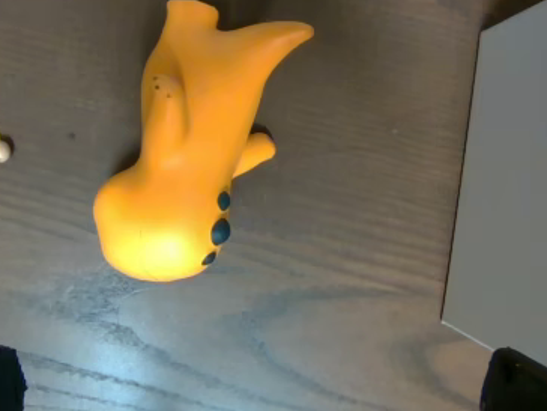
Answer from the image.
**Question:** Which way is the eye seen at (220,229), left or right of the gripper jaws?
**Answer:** left

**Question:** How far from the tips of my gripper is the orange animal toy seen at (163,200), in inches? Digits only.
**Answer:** 5.5

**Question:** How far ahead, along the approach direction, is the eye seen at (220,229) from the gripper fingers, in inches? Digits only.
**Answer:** 5.3

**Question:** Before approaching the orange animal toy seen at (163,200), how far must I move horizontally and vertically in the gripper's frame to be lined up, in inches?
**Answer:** left 1.5, down 1.1

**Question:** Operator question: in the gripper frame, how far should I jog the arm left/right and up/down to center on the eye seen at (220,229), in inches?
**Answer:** left 0.5, down 1.7

